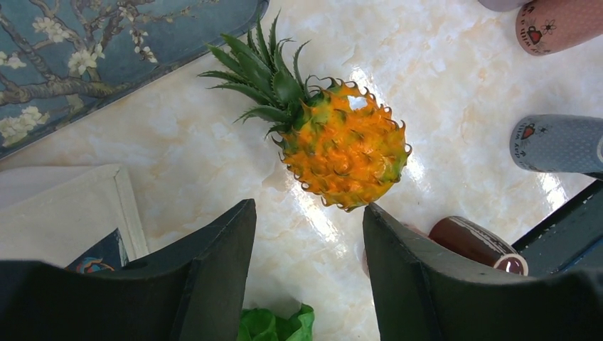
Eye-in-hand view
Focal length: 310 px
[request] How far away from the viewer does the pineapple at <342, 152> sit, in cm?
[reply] 23.4
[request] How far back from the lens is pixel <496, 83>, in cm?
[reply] 35.8
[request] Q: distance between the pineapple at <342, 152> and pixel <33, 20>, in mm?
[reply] 289
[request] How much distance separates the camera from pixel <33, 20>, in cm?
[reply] 26.3
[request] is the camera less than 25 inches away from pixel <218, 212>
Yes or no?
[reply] Yes.
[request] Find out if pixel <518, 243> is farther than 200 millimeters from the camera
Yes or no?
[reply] Yes.
